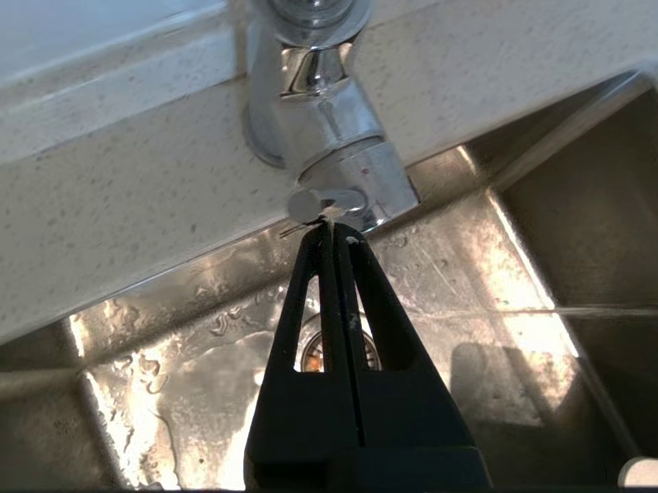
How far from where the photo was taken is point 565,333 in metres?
0.479

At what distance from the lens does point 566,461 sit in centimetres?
45.6

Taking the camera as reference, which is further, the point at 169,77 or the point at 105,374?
the point at 105,374

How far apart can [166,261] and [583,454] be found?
18.07 inches

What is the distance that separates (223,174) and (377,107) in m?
0.092

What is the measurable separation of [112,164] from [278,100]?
0.360ft

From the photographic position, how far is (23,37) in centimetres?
19.7

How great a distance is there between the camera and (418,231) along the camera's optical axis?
47.0cm

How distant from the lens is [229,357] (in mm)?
415

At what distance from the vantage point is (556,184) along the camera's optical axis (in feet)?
1.381

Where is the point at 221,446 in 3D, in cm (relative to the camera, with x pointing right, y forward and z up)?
(-9.8, 39.8, -18.4)

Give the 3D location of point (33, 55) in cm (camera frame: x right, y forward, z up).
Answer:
(-14.3, 20.6, 9.3)

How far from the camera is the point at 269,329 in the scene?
1.404 ft

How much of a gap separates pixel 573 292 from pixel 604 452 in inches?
6.60

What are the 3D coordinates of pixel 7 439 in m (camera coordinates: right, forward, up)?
(-0.215, 0.278, -0.130)

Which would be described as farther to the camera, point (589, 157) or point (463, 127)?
point (589, 157)

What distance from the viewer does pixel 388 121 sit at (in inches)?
9.76

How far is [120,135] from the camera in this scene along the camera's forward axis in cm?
23.2

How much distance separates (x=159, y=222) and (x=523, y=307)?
391 millimetres

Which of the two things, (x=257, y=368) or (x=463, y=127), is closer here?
(x=463, y=127)

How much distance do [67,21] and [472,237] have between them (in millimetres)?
401

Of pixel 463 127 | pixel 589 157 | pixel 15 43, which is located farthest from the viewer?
pixel 589 157

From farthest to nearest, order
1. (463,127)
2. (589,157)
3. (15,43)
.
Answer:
1. (589,157)
2. (463,127)
3. (15,43)
